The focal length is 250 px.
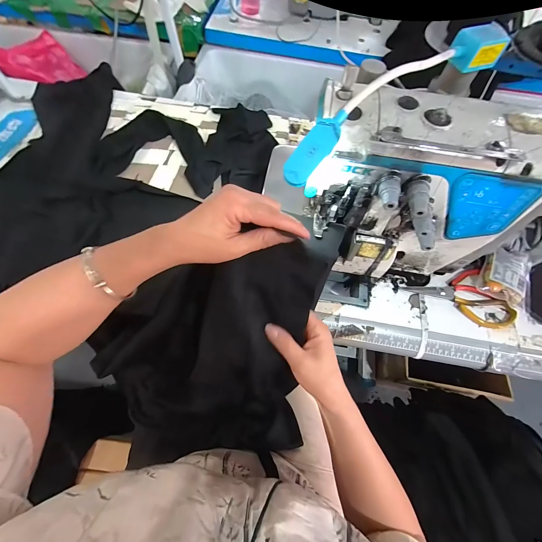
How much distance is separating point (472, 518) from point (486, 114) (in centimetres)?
64.8

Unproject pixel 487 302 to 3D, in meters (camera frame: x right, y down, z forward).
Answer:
(0.378, 0.055, 0.443)

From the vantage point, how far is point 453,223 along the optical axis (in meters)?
0.336

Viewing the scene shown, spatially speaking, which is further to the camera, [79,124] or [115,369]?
[79,124]

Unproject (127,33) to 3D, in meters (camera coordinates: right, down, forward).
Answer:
(-0.450, -0.743, 0.795)

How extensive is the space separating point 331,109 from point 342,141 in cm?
4.1

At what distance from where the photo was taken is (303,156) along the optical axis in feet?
0.881

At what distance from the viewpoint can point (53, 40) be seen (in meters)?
0.837

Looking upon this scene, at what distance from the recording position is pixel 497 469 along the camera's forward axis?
50.4cm

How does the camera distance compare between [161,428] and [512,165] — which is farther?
[161,428]

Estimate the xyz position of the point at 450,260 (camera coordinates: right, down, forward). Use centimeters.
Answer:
(29.4, -1.8, 41.7)

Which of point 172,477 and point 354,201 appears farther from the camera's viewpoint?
point 354,201

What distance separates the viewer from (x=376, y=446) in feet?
1.027

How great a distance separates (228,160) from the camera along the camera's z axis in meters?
0.546

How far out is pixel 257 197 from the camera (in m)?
0.231

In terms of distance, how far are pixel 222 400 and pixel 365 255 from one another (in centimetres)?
34.9

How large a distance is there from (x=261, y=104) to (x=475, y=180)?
2.313ft

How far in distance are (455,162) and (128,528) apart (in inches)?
17.18

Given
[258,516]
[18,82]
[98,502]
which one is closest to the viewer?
[98,502]

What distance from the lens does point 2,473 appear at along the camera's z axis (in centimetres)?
17.5

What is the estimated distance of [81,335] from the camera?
0.865ft

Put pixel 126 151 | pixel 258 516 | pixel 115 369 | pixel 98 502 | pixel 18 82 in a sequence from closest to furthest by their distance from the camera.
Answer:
pixel 98 502 < pixel 258 516 < pixel 115 369 < pixel 126 151 < pixel 18 82

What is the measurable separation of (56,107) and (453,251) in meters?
0.903
